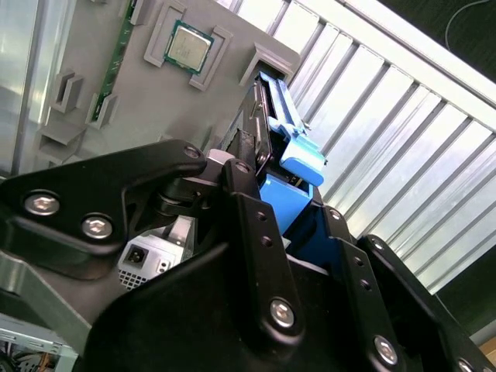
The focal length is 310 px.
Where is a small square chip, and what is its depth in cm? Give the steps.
Location: (188, 48)
Opposite edges: (169, 38), (206, 56)
Size in pixels = sqrt((206 - 169)^2 + (56 - 38)^2) = 41 px
Real size: about 3.7 cm
Distance from the camera = focal length * real size / size in pixels = 310 * 3.7 / 41 = 28.0 cm
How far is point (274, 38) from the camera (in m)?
0.291
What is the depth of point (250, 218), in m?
0.087
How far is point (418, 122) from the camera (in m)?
0.339
